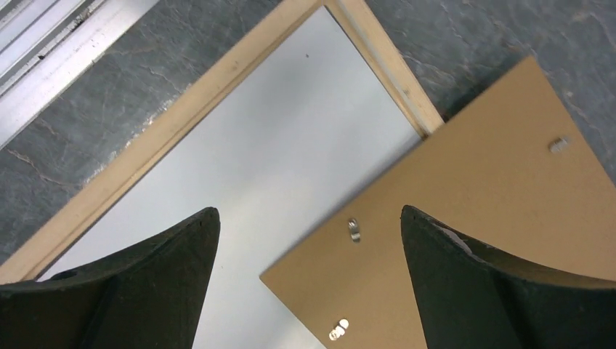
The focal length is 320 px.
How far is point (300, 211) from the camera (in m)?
0.274
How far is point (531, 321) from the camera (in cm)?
6.1
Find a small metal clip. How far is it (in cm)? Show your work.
Pixel: (354, 225)
Opposite edges: (352, 218), (356, 242)
Size in pixels = sqrt((356 - 352)**2 + (242 - 218)**2) = 24 px
Physical size ~ 2.3 cm
Depth = focal length * physical size / size in pixels = 320 * 2.3 / 24 = 30.7 cm
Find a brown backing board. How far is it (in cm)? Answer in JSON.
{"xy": [524, 196], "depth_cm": 30.3}
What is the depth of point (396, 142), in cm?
28.3
